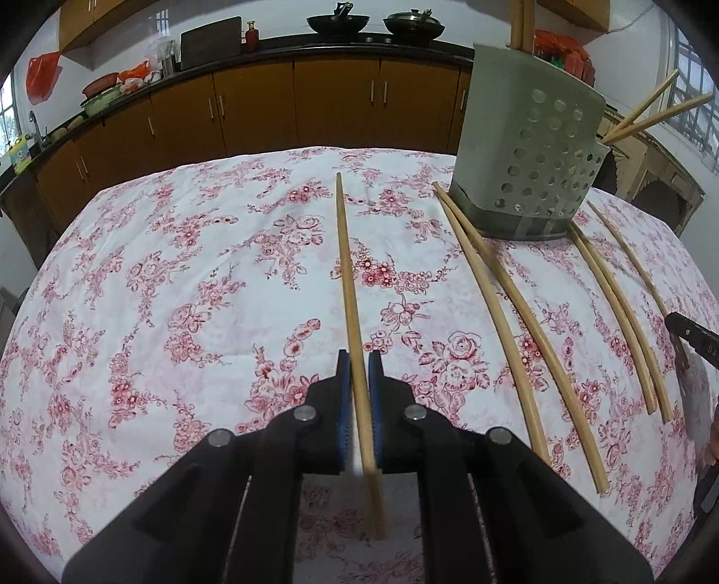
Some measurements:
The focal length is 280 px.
Could you work out the distance between the wooden chopstick at (348,279) and the pink floral cloth at (179,292)? Measure in millimetres. No need to be exact. -> Close to 111 mm.
I need the depth offset of pixel (472,219) relative to the pale green perforated utensil holder at (525,165), please. Measure in millimetres. No need to be exact. -> I'd say 47 mm.
How far from the camera would you say pixel (465,299) is? Measure in millimetres. No need to be exact. -> I'd say 159 mm.
Taking pixel (275,369) as the reference, how far behind it is the wooden chopstick at (348,279) in depth? Measure in millimetres. No need to be exact. -> 38 mm more distance.
Distance of the pink floral cloth at (179,292) from the lens? Measure in millimetres. No need to be exact. -> That's 152 mm.
What is the direct line distance between pixel (275,369) and the pale green perforated utensil holder at (525,165)? Measure in millimetres. No need to be exact. -> Best guess: 201 mm.
How far does the camera sit from pixel (236,136)? Measure in millimetres. No need to be exact. -> 1098 mm from the camera.
Give an estimate of the distance between pixel (152,185) and pixel (236,136). Measure in millimetres. No need to be exact. -> Somewhere around 1115 mm.
